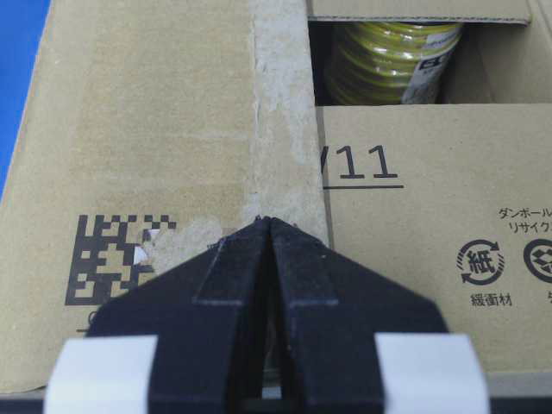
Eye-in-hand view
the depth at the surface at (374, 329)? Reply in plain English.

Measured from the camera, the surface at (374, 329) is 8.7 cm away.

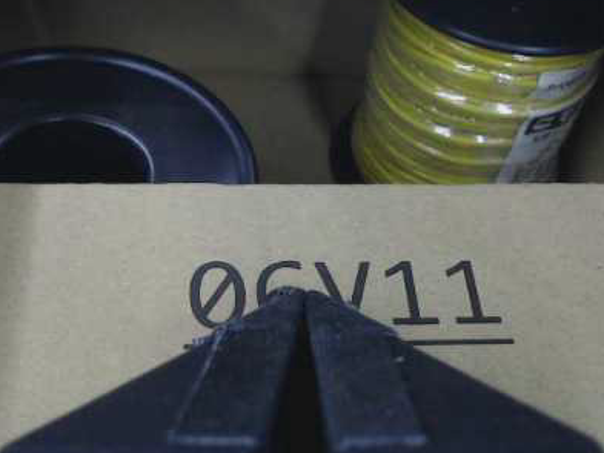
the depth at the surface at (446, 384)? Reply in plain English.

Measured from the camera, the surface at (446, 384) is 11.2 cm away.

